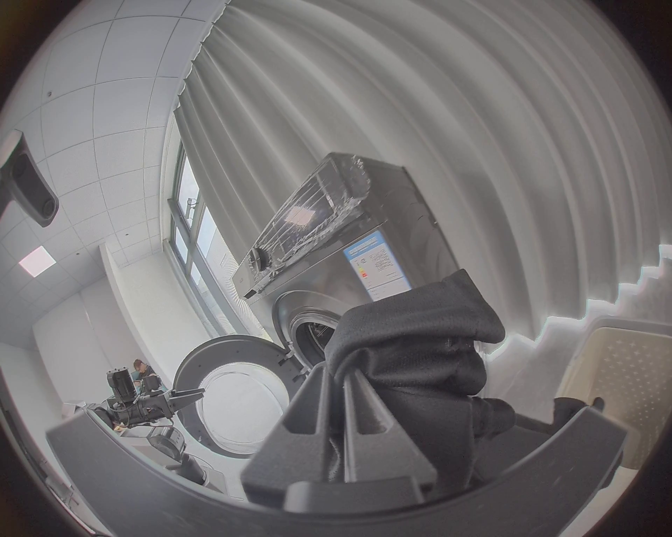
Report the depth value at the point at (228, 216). 1119 mm
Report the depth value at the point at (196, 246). 2390 mm
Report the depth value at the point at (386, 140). 512 mm
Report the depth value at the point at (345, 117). 584 mm
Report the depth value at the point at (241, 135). 825 mm
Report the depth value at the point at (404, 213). 314 mm
